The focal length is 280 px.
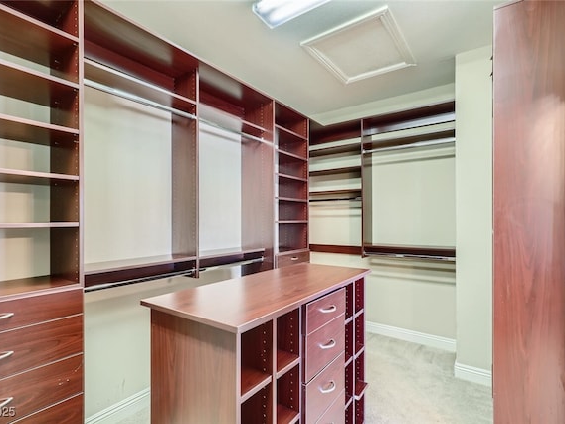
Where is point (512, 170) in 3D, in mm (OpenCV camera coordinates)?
(1106, -198, 1382)

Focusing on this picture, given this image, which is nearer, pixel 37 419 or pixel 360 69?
pixel 37 419

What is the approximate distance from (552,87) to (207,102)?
2.32 metres

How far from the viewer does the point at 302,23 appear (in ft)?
6.61

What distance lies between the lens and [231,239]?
2811 millimetres

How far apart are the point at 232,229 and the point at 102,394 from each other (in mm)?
1575

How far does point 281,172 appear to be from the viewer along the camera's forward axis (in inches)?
132

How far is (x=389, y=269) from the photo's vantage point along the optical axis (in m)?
3.37

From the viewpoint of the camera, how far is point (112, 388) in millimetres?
1910

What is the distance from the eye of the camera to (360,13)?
193cm

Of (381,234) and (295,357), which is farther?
(381,234)

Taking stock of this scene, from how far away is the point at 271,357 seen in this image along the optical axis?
1.09 m

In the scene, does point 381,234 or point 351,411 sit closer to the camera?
point 351,411

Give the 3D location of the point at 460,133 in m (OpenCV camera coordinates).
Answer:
(1.57, -0.69, 2.54)

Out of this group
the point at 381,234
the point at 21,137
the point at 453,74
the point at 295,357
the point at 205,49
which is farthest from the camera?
the point at 381,234

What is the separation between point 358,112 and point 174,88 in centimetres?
232

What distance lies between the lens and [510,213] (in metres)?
1.38

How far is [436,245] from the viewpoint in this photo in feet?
10.1

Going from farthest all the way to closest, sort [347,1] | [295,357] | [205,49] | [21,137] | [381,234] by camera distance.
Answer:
[381,234]
[205,49]
[347,1]
[21,137]
[295,357]

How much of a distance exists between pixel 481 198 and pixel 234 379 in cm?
247

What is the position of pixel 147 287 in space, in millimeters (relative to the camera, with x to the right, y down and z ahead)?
(-1019, 568, 2120)

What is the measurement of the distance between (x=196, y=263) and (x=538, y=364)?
1.99 meters

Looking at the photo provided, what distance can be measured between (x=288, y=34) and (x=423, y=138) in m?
1.80
